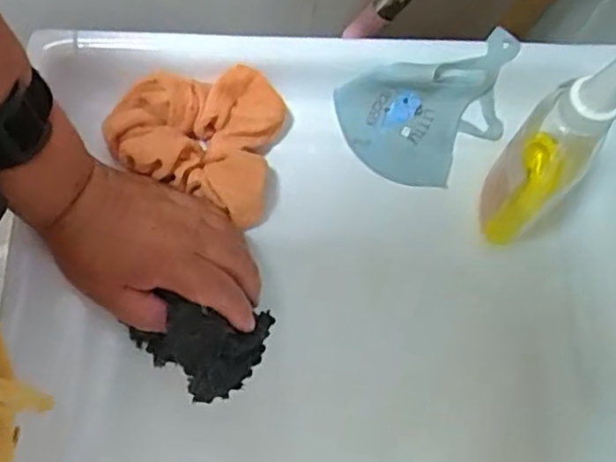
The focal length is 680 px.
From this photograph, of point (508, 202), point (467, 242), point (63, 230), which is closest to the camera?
point (63, 230)

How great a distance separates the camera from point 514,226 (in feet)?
1.515

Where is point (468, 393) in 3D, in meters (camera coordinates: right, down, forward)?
(0.120, 0.122, 0.518)

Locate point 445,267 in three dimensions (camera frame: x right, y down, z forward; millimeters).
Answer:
(101, 27, 508)

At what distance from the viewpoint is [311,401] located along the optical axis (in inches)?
21.30

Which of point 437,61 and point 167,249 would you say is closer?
point 167,249

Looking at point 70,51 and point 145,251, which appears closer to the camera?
point 145,251

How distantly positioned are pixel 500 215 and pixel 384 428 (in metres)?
0.192

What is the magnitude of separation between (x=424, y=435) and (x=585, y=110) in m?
0.276

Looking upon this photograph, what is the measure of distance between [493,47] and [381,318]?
21.5cm

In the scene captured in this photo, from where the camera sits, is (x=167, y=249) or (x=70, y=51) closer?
(x=167, y=249)

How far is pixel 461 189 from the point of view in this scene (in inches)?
19.86

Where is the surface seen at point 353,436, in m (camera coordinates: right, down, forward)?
(0.036, 0.162, 0.538)

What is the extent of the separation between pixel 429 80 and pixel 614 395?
0.819ft

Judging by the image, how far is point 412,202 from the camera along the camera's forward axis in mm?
505

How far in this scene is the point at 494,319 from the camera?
0.506 meters

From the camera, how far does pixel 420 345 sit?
524 mm

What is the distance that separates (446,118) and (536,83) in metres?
0.066

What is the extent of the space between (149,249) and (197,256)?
0.030m

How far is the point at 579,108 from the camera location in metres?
0.376

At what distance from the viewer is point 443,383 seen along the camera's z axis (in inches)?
20.57

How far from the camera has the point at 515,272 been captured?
49.8cm

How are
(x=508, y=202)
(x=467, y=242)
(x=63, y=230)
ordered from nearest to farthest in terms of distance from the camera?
(x=63, y=230), (x=508, y=202), (x=467, y=242)
